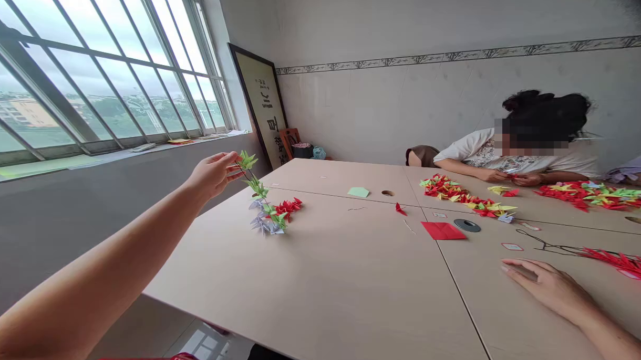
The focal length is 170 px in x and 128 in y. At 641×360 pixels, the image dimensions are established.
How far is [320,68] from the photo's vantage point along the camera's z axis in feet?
5.61

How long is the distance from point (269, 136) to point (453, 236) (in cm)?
188.5

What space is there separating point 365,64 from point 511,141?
1581mm

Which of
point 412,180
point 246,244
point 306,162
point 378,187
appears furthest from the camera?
point 306,162

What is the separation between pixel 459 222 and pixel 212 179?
70.5 centimetres

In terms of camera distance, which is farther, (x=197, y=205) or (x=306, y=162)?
(x=306, y=162)

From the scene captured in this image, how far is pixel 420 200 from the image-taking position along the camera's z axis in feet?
2.17

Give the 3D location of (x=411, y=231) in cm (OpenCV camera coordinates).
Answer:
(26.3, 19.6, 48.6)

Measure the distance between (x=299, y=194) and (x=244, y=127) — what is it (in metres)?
1.50

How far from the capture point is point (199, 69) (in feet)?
4.06

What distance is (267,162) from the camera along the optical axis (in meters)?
1.89

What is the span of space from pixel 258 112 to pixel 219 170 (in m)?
1.65

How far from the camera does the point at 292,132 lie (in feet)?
7.27

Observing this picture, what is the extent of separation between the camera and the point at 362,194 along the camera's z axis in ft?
2.26

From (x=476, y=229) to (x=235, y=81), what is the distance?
1.97 metres

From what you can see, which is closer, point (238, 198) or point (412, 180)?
point (238, 198)

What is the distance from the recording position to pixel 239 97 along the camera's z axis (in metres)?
1.48

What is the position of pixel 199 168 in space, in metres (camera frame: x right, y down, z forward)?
(-0.209, -0.026, 0.280)

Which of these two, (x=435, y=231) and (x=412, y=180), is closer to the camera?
(x=435, y=231)

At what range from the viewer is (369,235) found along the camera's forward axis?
0.47 m

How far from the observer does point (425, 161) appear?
113.1 centimetres

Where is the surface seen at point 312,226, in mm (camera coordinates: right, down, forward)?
(-25, 184, 495)

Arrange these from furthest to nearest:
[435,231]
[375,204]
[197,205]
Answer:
[375,204] > [435,231] > [197,205]
